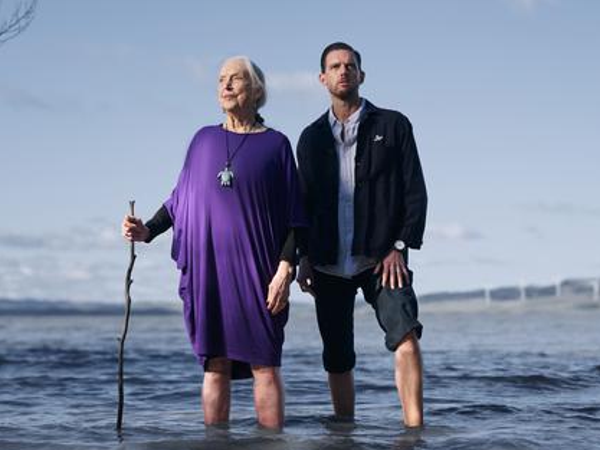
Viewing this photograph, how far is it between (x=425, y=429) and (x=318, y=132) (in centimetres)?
202

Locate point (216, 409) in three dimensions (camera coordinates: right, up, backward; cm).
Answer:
(-46, -102, -564)

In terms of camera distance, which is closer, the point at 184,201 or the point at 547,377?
the point at 184,201

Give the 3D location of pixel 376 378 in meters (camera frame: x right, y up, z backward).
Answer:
(0.90, -1.82, -12.02)

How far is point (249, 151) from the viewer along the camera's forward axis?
17.2 ft

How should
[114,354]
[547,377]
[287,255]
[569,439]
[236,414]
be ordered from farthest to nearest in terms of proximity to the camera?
[114,354] > [547,377] > [236,414] > [569,439] > [287,255]

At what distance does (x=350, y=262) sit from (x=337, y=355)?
70 cm

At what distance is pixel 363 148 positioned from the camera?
5.84 metres

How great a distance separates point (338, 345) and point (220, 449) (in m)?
1.09

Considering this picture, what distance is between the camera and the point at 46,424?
7.18 metres

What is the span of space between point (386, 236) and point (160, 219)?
1270mm

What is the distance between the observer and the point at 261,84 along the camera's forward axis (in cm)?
529

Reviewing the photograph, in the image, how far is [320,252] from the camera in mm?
5802

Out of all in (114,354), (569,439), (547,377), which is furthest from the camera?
(114,354)

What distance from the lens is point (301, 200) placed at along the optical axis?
211 inches

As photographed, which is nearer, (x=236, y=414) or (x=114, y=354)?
(x=236, y=414)

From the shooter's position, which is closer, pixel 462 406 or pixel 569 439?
pixel 569 439

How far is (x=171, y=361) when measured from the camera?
1628 cm

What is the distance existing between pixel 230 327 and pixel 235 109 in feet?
3.73

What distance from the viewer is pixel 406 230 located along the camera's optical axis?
226 inches

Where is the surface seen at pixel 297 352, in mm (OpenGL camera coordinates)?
(-58, -2573, -20404)

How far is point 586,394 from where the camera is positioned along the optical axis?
1006 cm

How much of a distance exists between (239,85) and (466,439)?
8.19 feet
